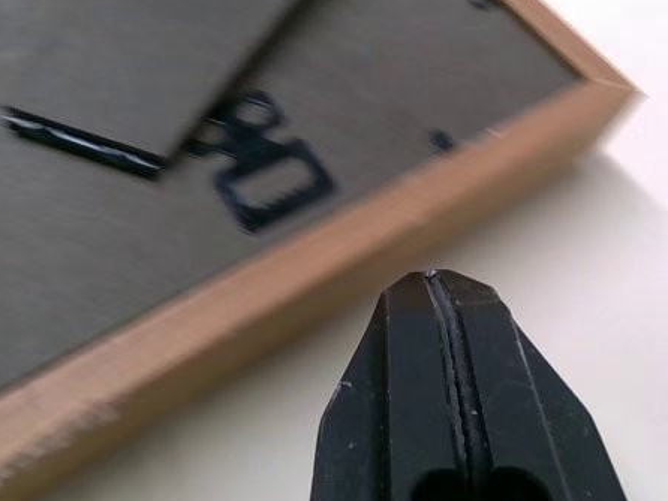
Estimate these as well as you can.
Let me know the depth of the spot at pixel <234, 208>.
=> ~11.7 cm
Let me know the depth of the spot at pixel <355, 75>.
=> ~13.7 cm
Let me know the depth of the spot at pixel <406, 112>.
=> ~13.1 cm
